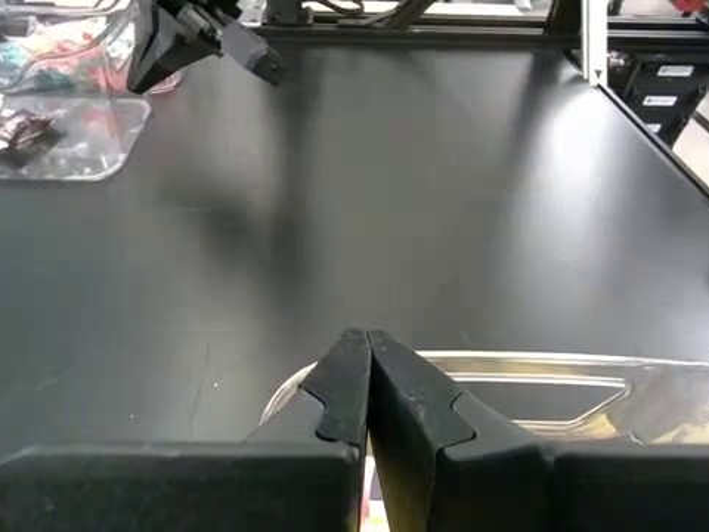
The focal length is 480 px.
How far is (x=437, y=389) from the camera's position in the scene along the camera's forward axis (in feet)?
0.247

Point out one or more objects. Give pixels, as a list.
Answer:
- yellow bin (511, 368)

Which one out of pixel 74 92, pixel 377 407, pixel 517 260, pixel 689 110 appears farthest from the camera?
pixel 689 110

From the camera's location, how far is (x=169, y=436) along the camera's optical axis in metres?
0.234

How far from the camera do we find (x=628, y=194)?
41.5 cm

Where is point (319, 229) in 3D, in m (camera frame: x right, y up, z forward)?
(-0.026, 0.027, 0.356)

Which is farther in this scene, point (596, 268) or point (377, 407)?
point (596, 268)

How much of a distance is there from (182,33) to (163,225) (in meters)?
0.144

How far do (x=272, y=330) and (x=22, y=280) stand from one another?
174 mm

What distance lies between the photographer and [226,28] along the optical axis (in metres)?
0.331

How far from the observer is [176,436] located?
0.235 meters

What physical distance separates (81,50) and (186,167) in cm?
21.9

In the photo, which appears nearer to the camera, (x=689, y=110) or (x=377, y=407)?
(x=377, y=407)

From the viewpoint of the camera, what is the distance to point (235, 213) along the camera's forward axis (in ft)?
1.192

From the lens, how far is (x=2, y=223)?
34.0 cm

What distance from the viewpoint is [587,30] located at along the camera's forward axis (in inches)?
22.12

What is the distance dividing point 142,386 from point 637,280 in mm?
327

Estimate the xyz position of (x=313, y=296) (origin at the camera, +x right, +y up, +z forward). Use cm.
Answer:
(-2.7, -2.0, 30.9)
